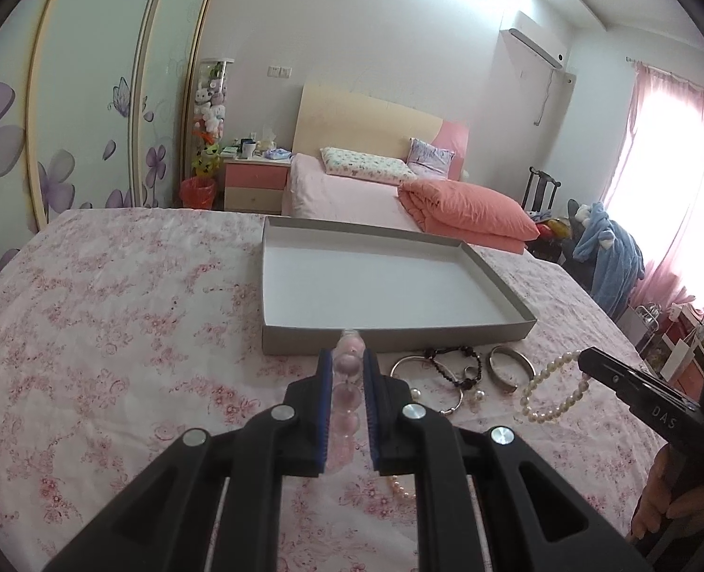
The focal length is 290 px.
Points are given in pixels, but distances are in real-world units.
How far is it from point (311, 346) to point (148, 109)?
1679 millimetres

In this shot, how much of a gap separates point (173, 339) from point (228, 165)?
1859mm

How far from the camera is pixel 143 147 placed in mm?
1143

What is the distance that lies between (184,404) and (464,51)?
285.9 cm

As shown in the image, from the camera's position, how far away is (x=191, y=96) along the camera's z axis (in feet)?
5.003

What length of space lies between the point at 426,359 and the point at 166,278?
0.290 metres

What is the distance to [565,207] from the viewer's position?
2.247 m

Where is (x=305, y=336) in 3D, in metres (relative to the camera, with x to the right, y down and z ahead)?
(-0.037, 0.040, 0.226)

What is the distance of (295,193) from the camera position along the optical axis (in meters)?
1.510

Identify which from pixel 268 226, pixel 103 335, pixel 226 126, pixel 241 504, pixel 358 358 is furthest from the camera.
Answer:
pixel 226 126

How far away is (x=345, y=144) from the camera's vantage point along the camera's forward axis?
2067 mm

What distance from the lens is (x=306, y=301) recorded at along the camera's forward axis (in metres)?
0.298

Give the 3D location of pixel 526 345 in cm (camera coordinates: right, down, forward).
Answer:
(23.1, 7.9, 32.7)

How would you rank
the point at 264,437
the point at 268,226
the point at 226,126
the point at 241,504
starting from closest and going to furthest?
1. the point at 241,504
2. the point at 264,437
3. the point at 268,226
4. the point at 226,126

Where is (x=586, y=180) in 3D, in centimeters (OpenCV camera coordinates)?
(225.6, -101.4, 196.0)

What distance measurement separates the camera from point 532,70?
1877mm

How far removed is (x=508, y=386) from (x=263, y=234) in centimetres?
32.0

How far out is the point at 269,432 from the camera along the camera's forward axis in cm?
6.3

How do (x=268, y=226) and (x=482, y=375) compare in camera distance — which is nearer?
(x=482, y=375)

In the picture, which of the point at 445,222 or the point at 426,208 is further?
the point at 426,208

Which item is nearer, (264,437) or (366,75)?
(264,437)

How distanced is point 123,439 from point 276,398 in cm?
12.5

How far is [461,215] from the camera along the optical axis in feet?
4.128
